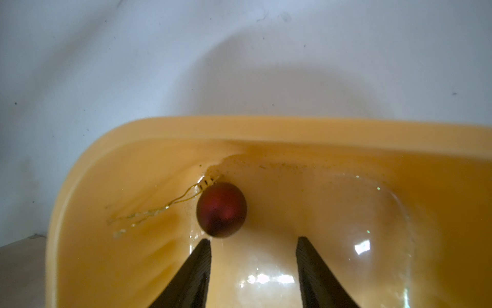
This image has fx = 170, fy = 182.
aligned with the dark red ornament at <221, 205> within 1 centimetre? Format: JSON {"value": false}
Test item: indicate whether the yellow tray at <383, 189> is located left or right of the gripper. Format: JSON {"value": "right"}
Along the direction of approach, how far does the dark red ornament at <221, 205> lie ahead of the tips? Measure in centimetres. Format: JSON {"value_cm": 1.2}
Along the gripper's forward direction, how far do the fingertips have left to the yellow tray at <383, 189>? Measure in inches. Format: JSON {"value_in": 0.4}
